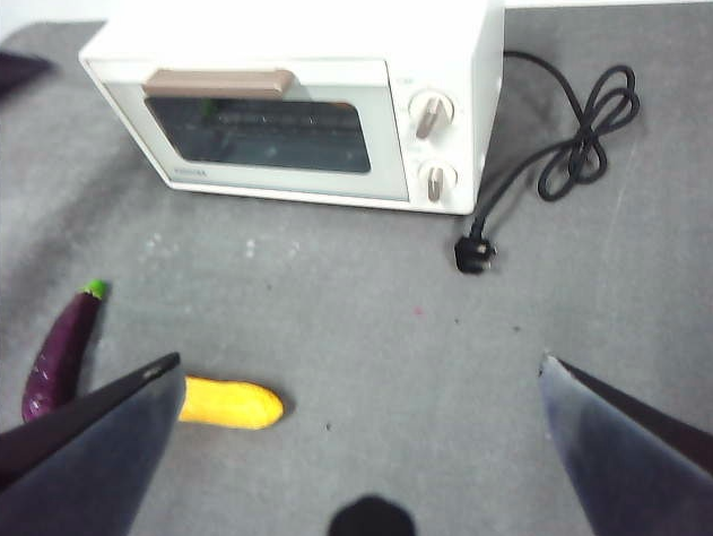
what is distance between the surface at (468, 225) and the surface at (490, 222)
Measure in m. 0.023
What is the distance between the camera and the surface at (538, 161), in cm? 56.1
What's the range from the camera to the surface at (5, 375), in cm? 52.4
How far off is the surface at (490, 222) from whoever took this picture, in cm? 52.5
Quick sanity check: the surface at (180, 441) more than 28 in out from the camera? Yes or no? no
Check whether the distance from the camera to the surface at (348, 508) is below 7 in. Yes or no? no
